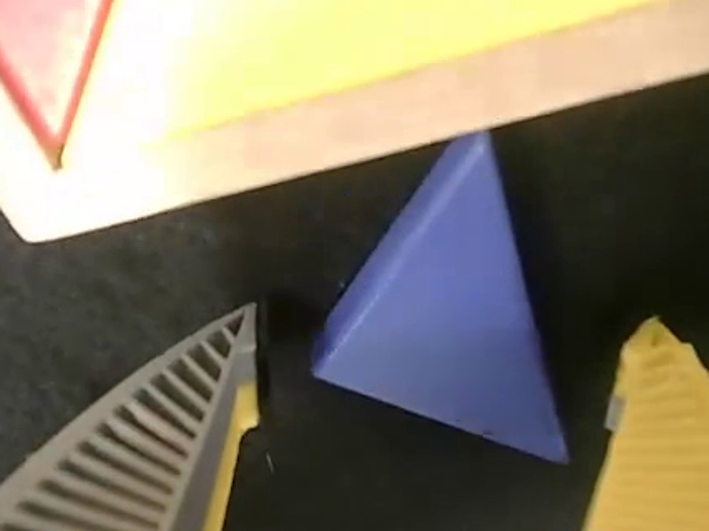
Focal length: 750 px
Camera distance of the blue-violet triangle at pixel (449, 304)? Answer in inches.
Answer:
That's 4.3 inches.
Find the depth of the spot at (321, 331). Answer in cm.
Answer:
It's about 12.1 centimeters away.
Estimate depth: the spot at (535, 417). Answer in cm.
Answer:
Roughly 12.3 centimeters from the viewpoint.
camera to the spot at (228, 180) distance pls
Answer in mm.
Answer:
Somewhere near 97 millimeters.
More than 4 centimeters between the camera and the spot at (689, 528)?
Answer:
yes
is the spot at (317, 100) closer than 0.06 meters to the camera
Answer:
no
